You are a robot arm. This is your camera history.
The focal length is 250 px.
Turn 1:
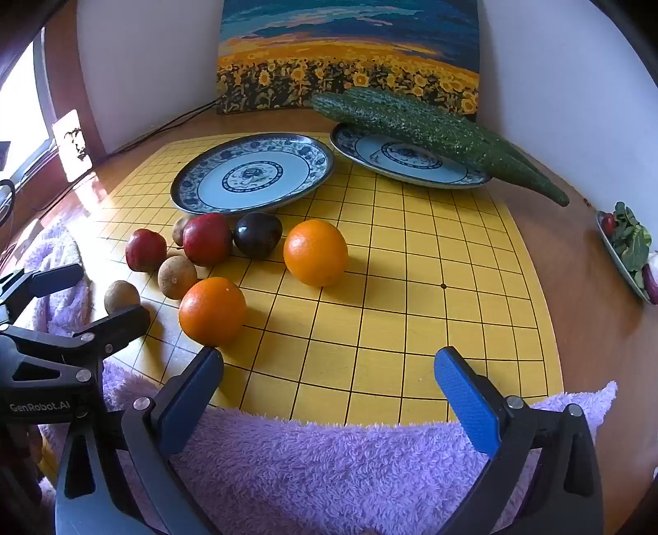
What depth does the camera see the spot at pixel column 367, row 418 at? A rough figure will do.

0.10 m.

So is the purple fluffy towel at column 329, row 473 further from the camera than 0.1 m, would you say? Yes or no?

No.

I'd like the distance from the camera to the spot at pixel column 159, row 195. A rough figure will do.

0.20 m.

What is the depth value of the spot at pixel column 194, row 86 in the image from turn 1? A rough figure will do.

0.37 m.

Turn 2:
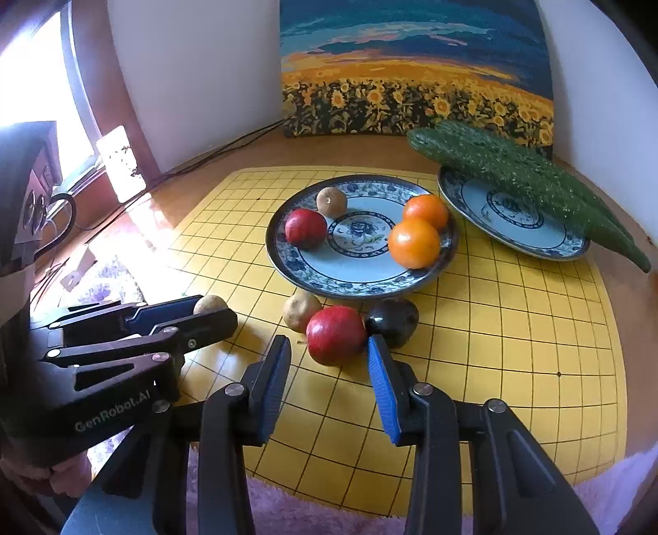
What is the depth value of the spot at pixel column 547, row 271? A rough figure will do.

0.15 m.

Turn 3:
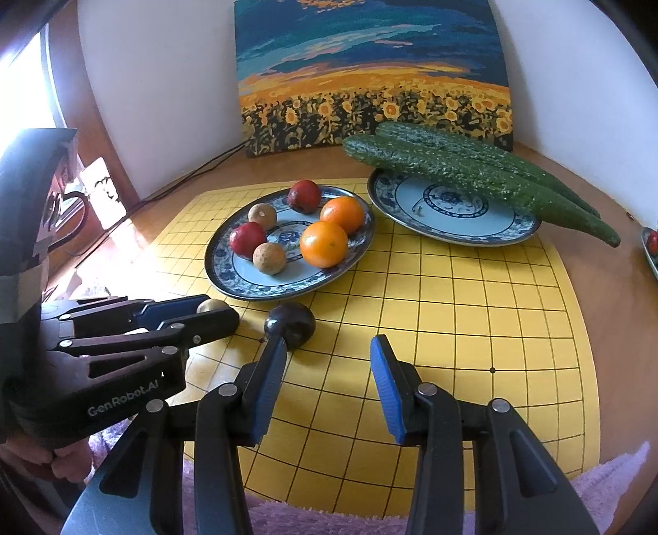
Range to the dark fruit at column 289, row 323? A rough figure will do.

0.13 m.

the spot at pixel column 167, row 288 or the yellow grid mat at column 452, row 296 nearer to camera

The yellow grid mat at column 452, row 296.

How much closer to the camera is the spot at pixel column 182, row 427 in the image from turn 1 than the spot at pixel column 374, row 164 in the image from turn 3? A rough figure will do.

0.18 m.

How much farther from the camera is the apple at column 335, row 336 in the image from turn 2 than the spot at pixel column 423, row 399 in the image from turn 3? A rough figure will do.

0.04 m.

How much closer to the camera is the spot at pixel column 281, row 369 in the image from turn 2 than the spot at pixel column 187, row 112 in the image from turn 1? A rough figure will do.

0.31 m.

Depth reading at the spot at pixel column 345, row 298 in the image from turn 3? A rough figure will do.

0.17 m.

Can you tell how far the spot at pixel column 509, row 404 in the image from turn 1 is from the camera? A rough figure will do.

0.06 m.

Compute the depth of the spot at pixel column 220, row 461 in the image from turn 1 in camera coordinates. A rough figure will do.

0.07 m.

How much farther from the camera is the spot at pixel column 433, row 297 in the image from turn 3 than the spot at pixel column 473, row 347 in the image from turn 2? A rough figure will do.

0.03 m.

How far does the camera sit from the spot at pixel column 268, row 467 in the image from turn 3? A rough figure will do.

0.10 m.

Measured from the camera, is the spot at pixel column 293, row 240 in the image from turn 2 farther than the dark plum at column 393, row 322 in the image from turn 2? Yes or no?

Yes.

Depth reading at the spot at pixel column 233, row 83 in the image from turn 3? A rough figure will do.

0.39 m.

